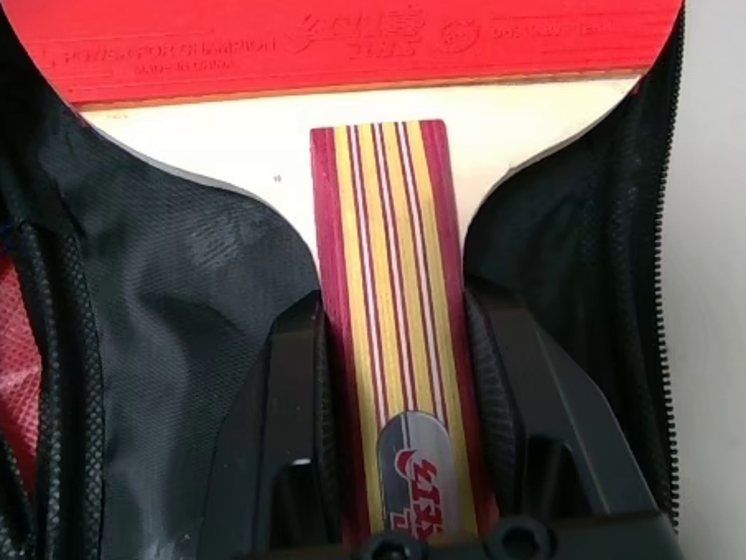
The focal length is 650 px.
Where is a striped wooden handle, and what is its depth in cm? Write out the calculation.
Pixel: (396, 284)
Opposite edges: (335, 337), (462, 324)
Apparent size = sqrt((462 - 335)^2 + (337 - 324)^2) = 128 px
Real size ≈ 2.1 cm
Distance = focal length * real size / apparent size = 650 * 2.1 / 128 = 10.7 cm
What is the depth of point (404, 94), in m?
0.113
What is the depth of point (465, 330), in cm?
10.5
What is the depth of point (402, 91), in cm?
11.3
